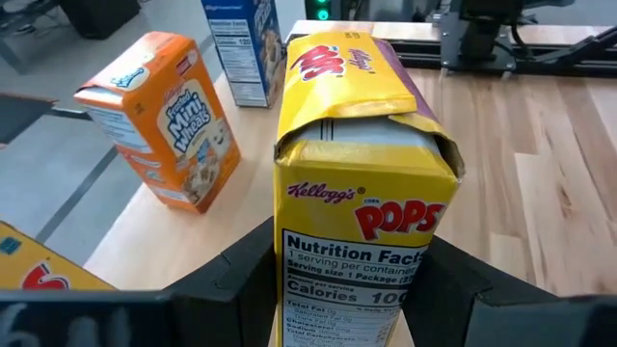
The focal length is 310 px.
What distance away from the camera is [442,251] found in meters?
0.077

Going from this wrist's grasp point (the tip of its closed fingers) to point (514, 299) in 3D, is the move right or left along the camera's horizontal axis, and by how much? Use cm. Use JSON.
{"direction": "right", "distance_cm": 2.5}

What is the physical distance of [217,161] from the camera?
0.267 metres

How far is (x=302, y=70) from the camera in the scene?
7.9 cm

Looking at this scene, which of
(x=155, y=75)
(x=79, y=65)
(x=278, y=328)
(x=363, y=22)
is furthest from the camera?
(x=79, y=65)

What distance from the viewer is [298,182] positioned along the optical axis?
6.3 centimetres

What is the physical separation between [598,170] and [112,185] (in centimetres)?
194.8

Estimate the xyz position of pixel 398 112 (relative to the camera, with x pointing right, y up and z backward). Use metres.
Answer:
(0.018, 0.013, -0.063)

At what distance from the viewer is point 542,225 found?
0.385 metres

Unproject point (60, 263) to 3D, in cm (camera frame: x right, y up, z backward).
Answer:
(-13.1, -4.6, -16.2)

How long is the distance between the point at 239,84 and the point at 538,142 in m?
0.445

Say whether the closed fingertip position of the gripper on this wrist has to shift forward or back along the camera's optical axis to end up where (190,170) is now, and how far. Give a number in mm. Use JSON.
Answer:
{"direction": "forward", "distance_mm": 128}

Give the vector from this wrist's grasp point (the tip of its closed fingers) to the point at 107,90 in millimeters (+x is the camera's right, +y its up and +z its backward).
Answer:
(-128, 69, -69)

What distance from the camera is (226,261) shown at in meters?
0.071

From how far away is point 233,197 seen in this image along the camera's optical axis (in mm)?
276

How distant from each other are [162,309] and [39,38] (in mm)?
4098

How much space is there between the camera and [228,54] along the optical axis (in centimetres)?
30.1

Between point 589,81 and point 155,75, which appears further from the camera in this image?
point 589,81

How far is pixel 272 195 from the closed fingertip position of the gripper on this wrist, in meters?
0.169

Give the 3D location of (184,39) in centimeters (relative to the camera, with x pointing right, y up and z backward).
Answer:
(-8.5, 9.3, -21.0)

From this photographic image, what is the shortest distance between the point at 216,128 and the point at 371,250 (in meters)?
0.213

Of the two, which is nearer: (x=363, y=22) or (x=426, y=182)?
(x=426, y=182)

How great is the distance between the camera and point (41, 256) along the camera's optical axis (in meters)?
0.153

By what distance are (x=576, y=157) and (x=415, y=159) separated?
0.528 metres

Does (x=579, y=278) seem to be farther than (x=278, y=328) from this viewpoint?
Yes

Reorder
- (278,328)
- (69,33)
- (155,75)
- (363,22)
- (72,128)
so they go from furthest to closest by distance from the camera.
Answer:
(69,33) > (72,128) > (363,22) > (155,75) > (278,328)

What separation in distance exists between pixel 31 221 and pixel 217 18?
6.334 feet
